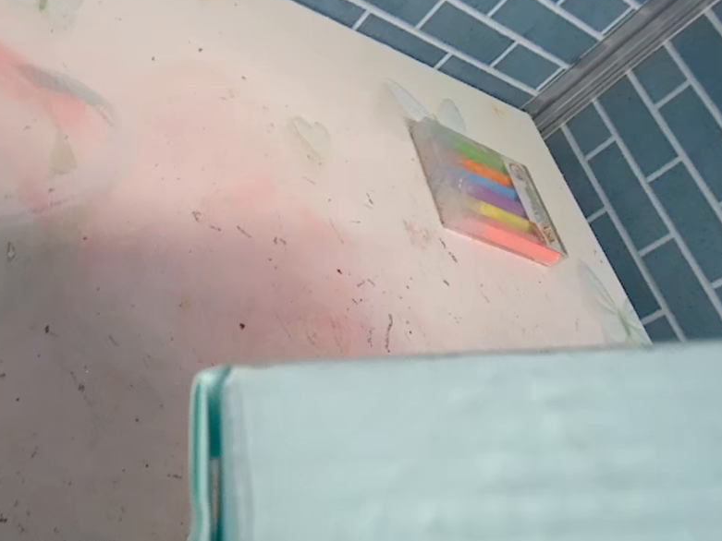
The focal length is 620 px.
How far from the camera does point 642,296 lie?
2.509 feet

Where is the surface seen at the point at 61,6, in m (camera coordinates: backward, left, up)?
(-0.339, 0.177, 0.145)

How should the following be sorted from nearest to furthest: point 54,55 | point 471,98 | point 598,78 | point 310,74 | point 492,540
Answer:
1. point 492,540
2. point 54,55
3. point 310,74
4. point 471,98
5. point 598,78

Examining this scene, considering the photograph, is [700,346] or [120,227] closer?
[700,346]

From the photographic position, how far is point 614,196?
80.1 cm

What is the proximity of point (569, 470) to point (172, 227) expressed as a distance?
276mm

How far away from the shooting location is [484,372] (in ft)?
0.24

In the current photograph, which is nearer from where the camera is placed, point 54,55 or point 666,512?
point 666,512

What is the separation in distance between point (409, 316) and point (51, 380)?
0.814 feet

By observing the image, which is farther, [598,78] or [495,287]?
[598,78]

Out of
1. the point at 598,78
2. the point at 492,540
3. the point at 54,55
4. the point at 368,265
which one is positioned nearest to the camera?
the point at 492,540

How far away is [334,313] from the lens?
1.213 feet

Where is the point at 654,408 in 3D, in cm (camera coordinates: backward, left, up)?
(-7.4, -2.9, -1.4)

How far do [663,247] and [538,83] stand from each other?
229 mm

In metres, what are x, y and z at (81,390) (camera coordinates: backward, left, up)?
(-0.232, 0.114, -0.046)

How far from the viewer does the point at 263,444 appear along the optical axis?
62 millimetres

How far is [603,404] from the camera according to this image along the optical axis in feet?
0.24

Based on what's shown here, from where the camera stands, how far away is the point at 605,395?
7.4 centimetres

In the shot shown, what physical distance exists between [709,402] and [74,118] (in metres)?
0.31

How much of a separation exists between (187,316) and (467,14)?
1.687 ft

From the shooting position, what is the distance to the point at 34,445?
20.8cm

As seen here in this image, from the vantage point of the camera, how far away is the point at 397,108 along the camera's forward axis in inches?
22.46

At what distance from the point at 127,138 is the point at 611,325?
0.48 metres
